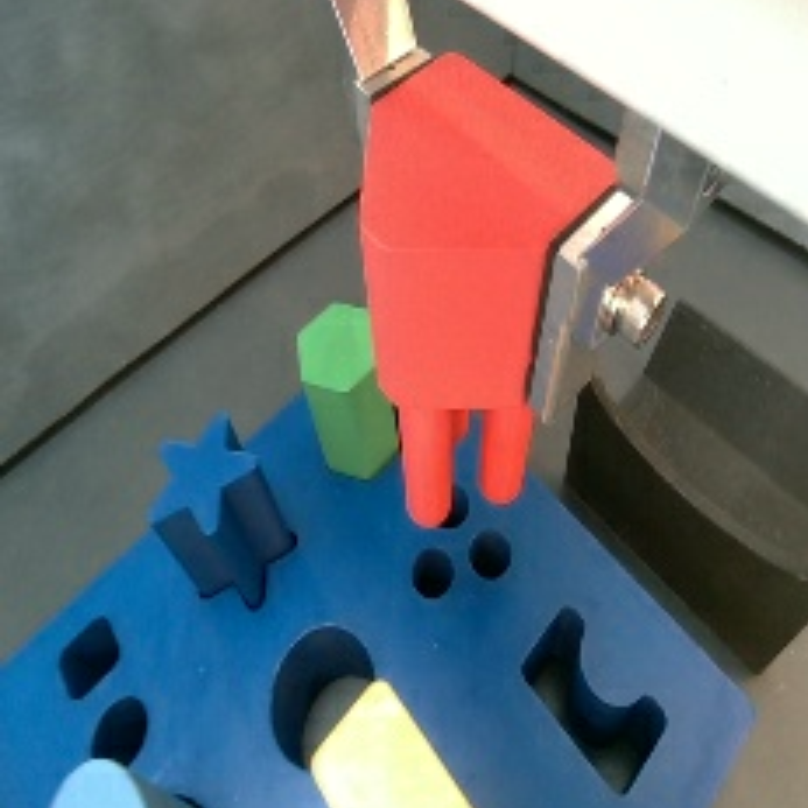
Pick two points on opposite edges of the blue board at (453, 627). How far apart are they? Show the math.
Physical size ≈ 27.2 cm
Opposite edges: (47, 627), (676, 627)
Apparent size = 676 − 47 = 629 px
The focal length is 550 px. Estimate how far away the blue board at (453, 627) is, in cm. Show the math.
Depth = focal length × physical size ÷ apparent size = 550 × 27.2 ÷ 629 = 23.8 cm
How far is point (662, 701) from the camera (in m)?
0.210
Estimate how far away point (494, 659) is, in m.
0.222
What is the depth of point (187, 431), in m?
0.350
